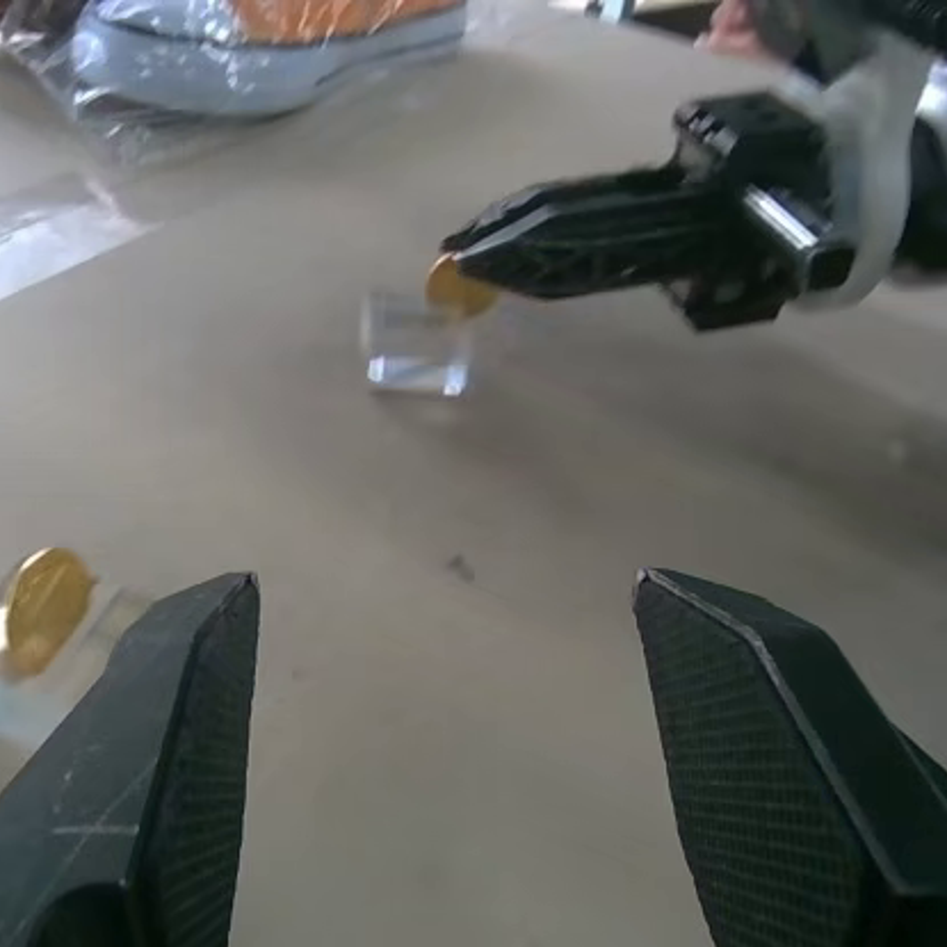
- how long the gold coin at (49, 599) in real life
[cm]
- 2.5 centimetres
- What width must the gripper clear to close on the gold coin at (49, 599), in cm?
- 1.4 centimetres
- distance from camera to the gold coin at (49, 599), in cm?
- 17.3 centimetres
